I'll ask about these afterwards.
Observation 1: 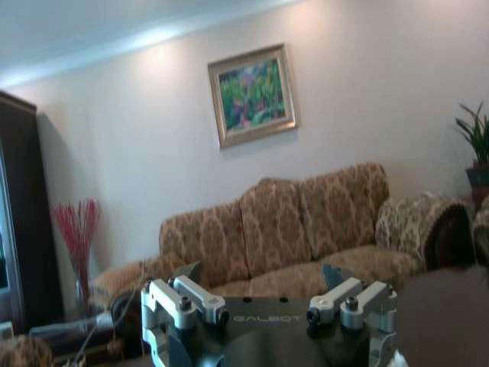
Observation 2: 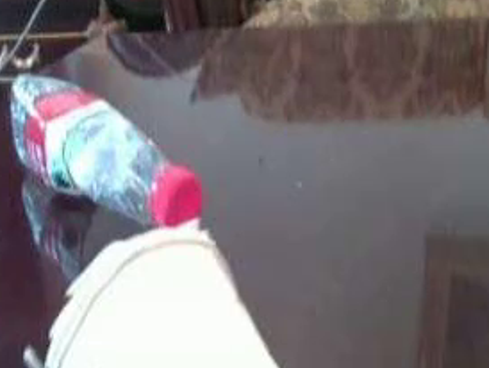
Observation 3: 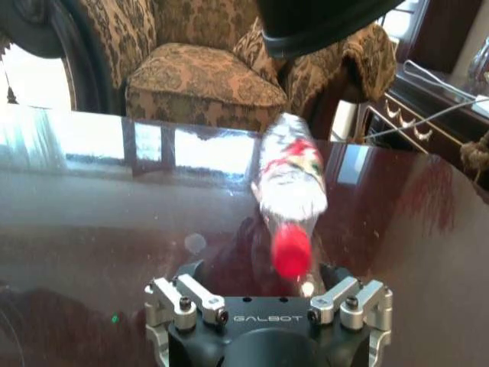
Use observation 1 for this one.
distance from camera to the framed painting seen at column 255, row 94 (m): 2.50
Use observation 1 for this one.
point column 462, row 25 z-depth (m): 2.42
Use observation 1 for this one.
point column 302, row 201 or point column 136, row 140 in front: point column 302, row 201
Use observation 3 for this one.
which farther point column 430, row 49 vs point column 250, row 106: point column 430, row 49
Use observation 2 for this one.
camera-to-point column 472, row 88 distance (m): 0.56
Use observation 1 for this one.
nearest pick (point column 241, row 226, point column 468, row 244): point column 468, row 244
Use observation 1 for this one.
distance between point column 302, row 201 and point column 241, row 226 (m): 0.56
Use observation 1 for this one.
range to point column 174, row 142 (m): 2.52
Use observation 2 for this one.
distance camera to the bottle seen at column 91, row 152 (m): 0.37
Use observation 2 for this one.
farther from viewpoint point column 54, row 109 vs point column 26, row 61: point column 26, row 61
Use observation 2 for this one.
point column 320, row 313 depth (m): 0.28
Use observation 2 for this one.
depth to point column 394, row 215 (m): 0.36
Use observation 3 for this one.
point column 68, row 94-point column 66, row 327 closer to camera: point column 66, row 327
